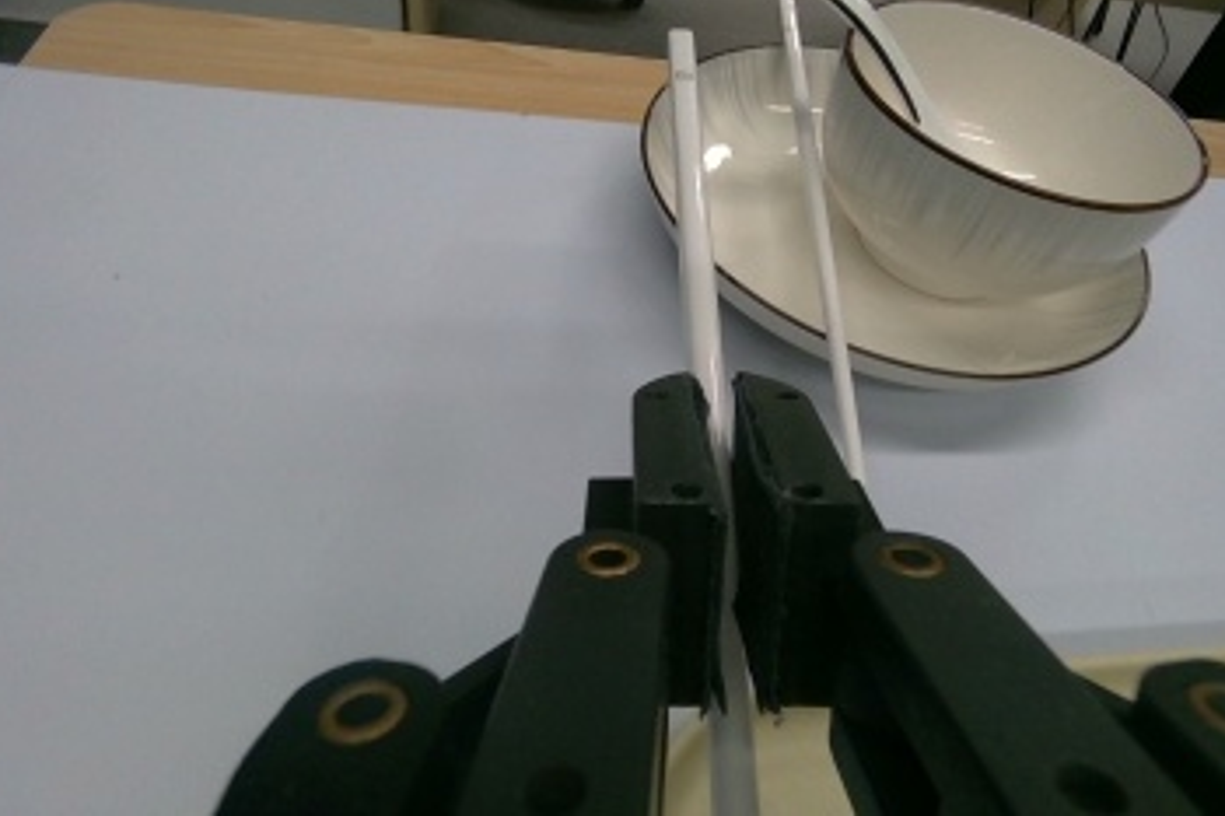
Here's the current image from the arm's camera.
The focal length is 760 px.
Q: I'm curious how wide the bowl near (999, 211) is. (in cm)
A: 9.9 centimeters.
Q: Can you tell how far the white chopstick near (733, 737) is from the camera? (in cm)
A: 9.0 centimeters.
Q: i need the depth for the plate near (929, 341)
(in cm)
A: 25.1 centimeters.
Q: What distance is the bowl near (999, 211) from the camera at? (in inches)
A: 8.0 inches.
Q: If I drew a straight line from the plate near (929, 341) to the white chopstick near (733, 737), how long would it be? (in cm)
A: 19.2 centimeters.
